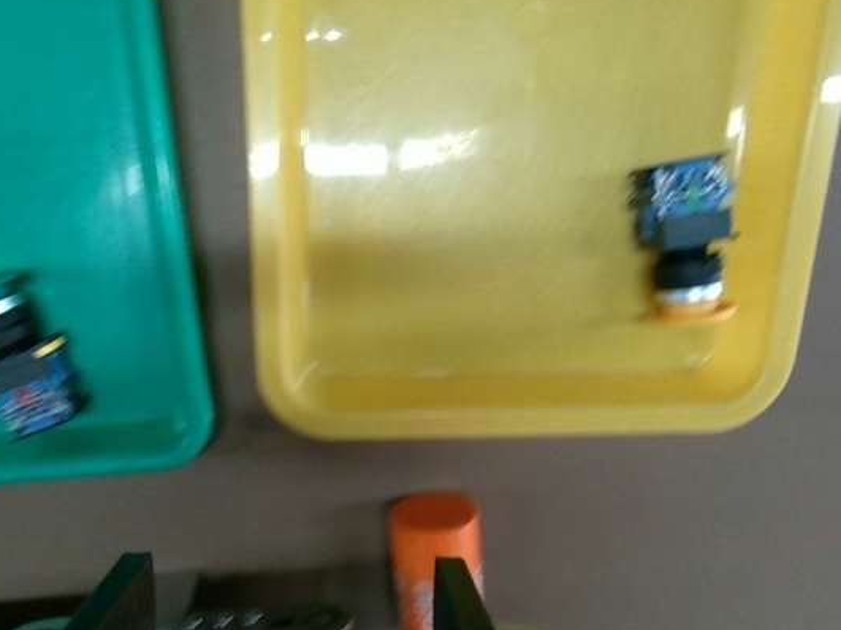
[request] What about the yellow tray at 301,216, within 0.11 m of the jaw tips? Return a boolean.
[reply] False
